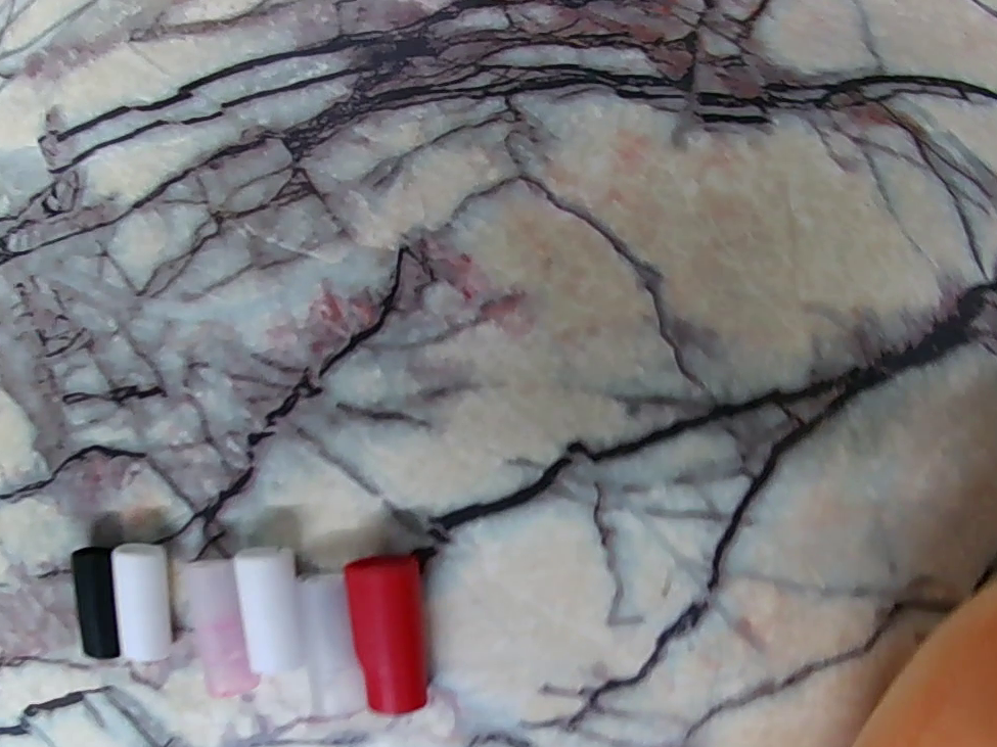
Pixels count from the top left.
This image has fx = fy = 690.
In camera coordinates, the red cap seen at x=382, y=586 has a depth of 16 cm.
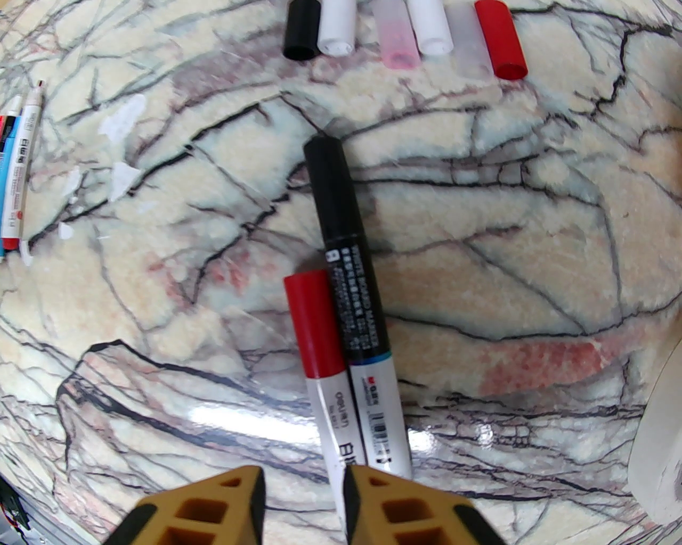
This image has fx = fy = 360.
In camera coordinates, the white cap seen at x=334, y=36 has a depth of 12 cm.
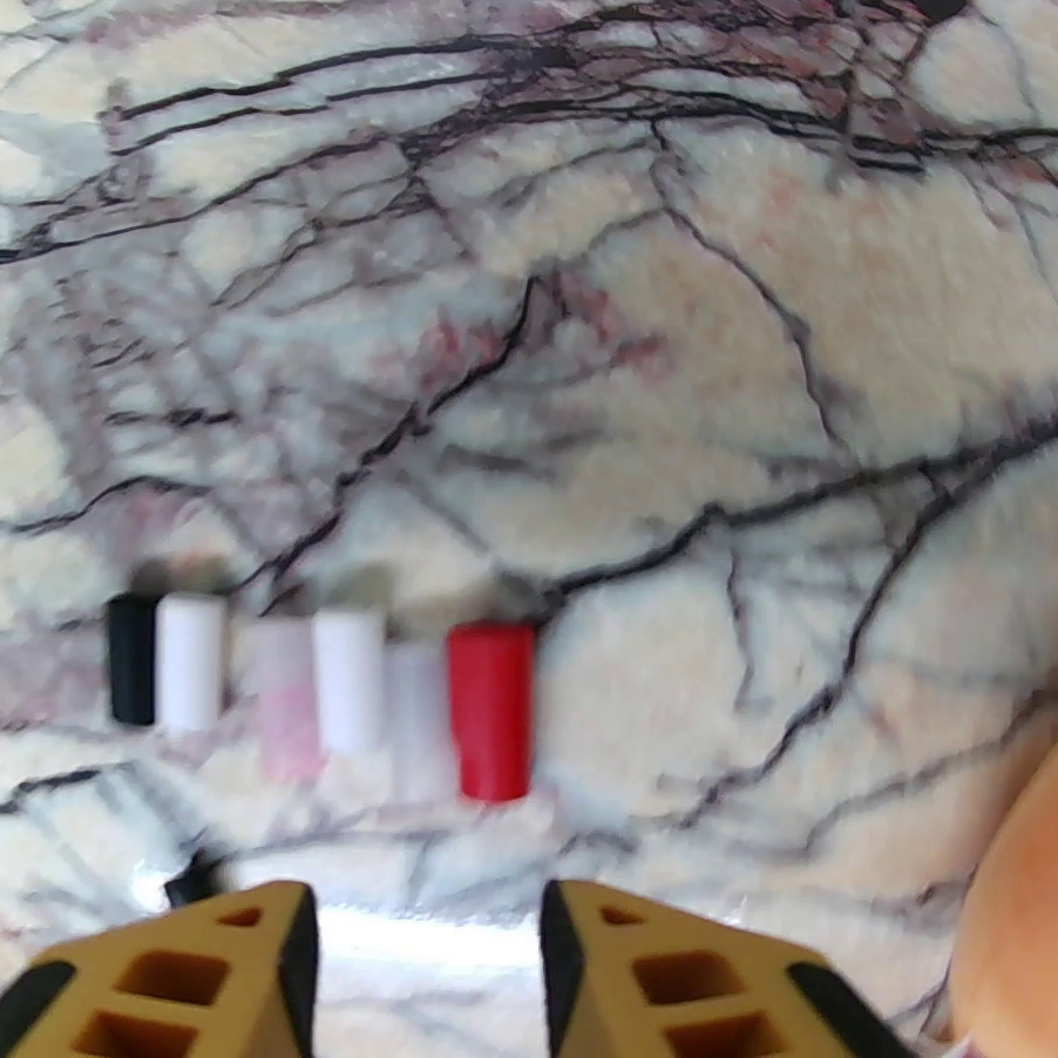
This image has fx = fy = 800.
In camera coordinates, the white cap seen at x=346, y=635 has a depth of 16 cm.
